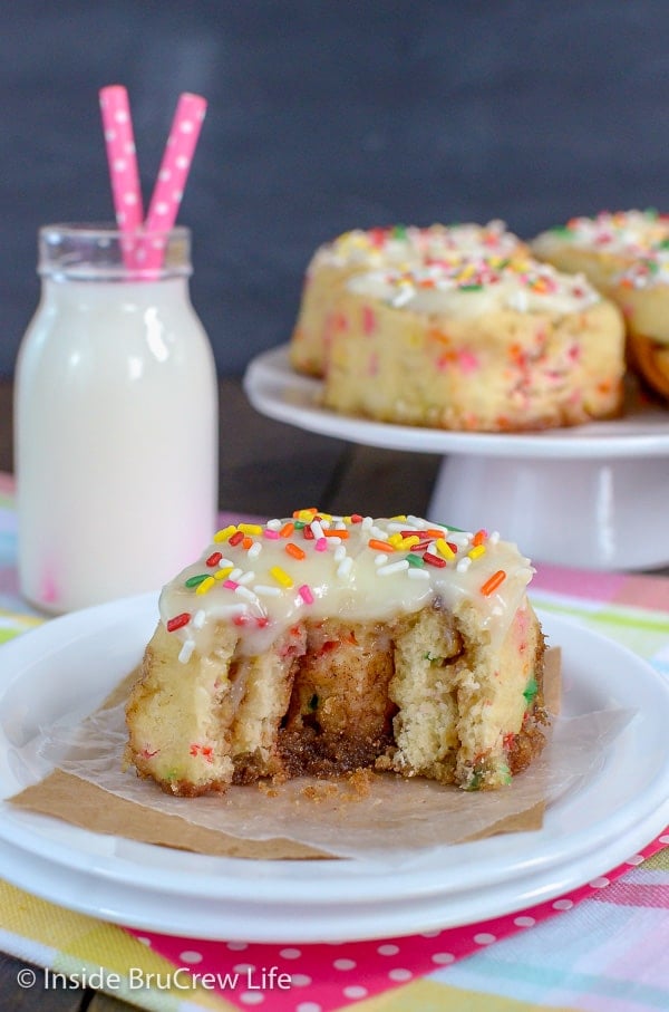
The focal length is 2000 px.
Could you tell me the width of the glass milk bottle (inches)? Digits only.

2.6

The glass milk bottle: how long (inches)? Digits only.

4.8

how big is the bottle lip lengthwise
Answer in inches. Digits only.

1.9

real length of the cream cheese frosting at <340, 576> (inches)? Digits only.

3.7

